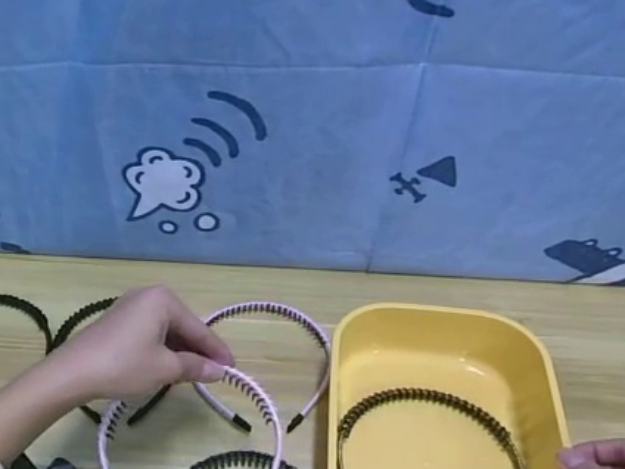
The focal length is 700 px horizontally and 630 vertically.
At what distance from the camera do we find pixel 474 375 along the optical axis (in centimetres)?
59.5

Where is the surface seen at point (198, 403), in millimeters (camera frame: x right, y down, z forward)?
(-96, 159, 578)

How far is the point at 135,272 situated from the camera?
2.293 feet

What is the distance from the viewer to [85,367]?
398 millimetres

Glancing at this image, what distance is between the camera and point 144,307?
1.451ft

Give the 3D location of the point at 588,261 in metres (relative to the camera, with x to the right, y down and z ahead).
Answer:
(0.243, 0.030, 0.693)

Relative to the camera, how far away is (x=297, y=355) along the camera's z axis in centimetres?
62.5

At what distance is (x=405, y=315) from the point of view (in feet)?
1.94

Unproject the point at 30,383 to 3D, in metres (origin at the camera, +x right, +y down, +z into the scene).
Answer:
(-0.165, 0.097, 0.386)

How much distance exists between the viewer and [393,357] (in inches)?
23.41

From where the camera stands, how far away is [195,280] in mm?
695

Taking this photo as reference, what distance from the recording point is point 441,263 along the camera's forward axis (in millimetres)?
696
